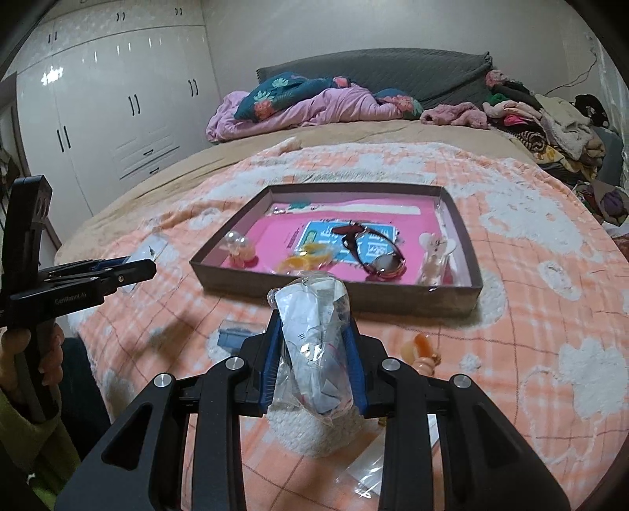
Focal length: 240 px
Question: the depth at pixel 157,189?
Answer: Approximately 84.1 centimetres.

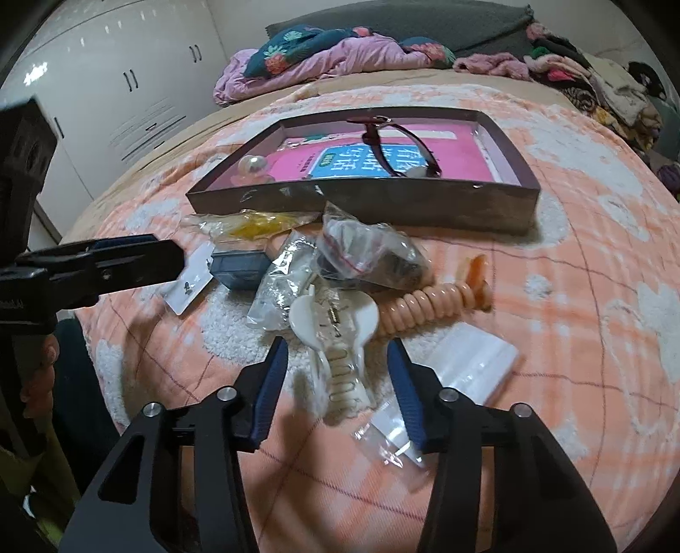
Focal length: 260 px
Question: the depth at pixel 147,203?
Answer: Approximately 37.4 centimetres.

